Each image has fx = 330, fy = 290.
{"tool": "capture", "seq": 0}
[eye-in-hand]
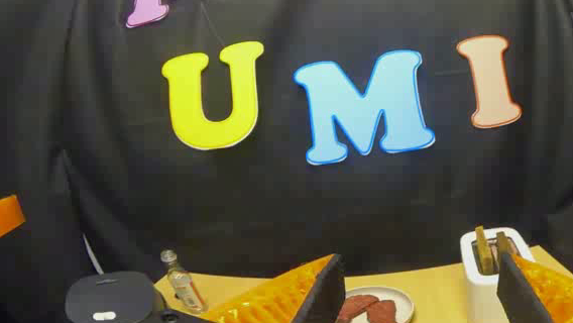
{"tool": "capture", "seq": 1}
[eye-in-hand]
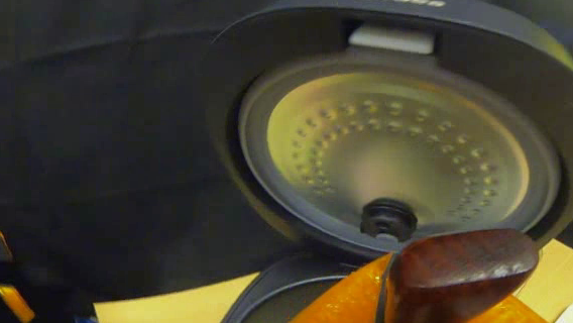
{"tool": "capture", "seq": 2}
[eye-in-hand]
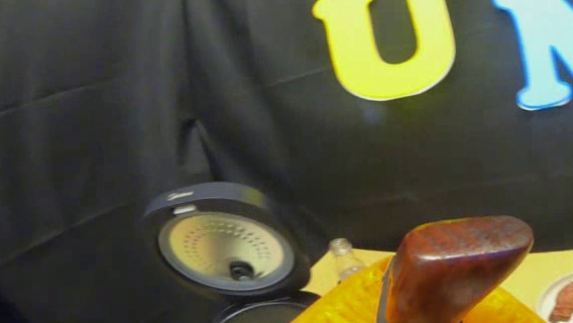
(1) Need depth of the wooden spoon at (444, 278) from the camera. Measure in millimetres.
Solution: Maybe 61 mm.
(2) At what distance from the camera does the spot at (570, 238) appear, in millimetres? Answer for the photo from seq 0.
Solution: Roughly 666 mm.
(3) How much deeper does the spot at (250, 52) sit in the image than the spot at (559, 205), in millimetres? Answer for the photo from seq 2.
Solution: Estimated 381 mm.
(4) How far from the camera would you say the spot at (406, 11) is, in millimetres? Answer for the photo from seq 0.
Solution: It's about 783 mm away.
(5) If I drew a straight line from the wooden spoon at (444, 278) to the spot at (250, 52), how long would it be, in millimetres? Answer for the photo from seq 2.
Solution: Estimated: 891 mm.
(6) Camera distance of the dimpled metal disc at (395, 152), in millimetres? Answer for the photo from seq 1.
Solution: Somewhere near 176 mm.
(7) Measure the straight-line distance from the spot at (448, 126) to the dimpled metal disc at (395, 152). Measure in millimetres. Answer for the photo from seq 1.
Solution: My estimate is 41 mm.
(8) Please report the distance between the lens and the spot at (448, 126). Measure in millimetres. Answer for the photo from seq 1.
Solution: I'd estimate 140 mm.
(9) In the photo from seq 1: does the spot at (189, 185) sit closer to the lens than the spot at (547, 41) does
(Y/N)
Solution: N
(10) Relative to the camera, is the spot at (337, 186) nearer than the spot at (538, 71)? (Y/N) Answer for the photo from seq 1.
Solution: N
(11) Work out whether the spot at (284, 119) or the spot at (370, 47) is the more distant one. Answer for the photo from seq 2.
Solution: The spot at (284, 119) is further.
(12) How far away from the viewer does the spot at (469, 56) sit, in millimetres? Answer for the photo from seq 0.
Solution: About 756 mm.
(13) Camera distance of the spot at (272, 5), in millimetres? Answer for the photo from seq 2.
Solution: Its depth is about 777 mm.
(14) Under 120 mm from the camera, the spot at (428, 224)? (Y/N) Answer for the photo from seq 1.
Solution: N
